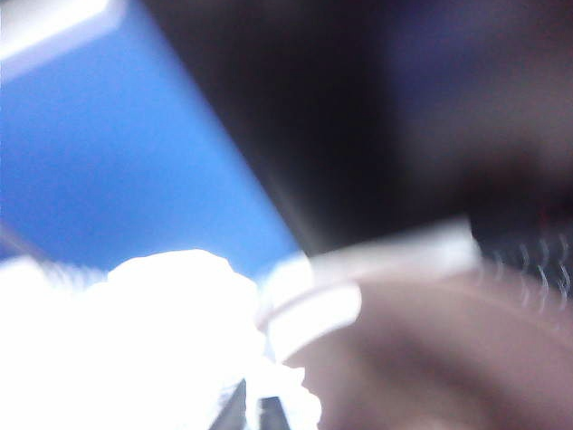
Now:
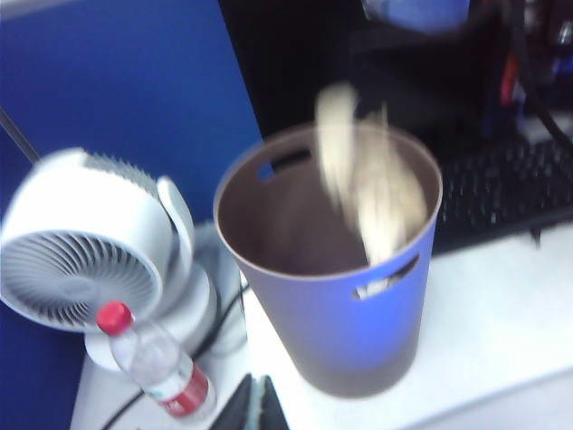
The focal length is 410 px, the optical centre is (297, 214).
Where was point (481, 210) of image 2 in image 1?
out of view
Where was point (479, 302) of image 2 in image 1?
out of view
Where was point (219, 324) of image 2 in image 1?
out of view
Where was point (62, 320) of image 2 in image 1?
out of view
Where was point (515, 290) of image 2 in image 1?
out of view
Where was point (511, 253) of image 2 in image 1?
out of view
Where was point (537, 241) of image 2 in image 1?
out of view
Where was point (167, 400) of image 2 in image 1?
out of view
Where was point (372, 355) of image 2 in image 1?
out of view
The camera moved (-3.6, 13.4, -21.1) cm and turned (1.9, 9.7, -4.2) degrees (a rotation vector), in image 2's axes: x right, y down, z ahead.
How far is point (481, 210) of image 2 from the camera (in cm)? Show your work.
In image 1: out of view, so can't triangulate
Estimated depth ~ 61.6 cm
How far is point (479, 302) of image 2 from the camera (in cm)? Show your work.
In image 1: out of view, so can't triangulate
Estimated depth ~ 54.2 cm
